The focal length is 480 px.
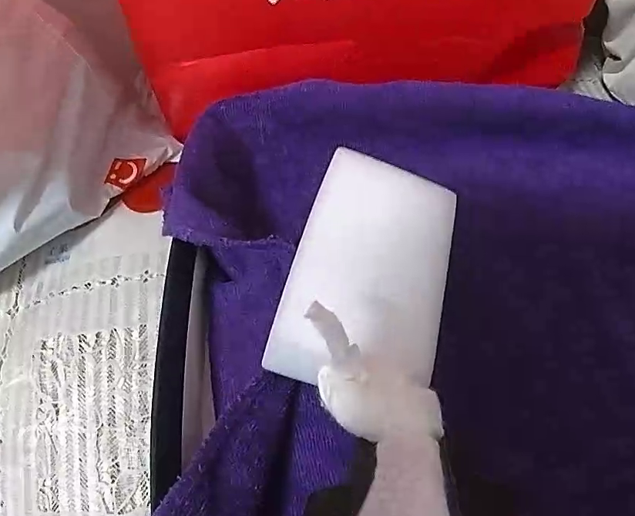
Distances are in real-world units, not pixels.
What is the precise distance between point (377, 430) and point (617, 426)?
107mm

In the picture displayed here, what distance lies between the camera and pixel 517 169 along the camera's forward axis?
0.212 metres

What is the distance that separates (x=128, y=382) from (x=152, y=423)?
0.056m

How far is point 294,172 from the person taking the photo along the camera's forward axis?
0.214m

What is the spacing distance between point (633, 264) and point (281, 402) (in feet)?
0.541

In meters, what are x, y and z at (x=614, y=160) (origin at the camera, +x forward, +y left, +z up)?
(0.207, -0.149, 0.056)

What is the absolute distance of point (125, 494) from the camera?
0.510ft

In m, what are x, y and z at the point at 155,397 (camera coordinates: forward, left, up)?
(0.138, 0.052, -0.041)

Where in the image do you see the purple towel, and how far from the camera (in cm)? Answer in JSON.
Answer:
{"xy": [569, 410], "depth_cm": 15.0}

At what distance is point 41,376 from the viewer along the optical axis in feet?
0.607

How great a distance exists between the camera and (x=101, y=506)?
0.153m

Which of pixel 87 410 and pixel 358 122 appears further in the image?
pixel 358 122

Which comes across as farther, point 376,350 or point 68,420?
point 68,420

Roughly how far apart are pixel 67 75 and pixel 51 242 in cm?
8.6

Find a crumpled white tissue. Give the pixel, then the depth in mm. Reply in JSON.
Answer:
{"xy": [392, 410], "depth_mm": 111}

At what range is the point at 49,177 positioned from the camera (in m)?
0.192

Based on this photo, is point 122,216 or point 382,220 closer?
point 382,220

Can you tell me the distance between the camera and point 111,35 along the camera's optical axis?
8.20 inches

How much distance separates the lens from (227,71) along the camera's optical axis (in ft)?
0.704
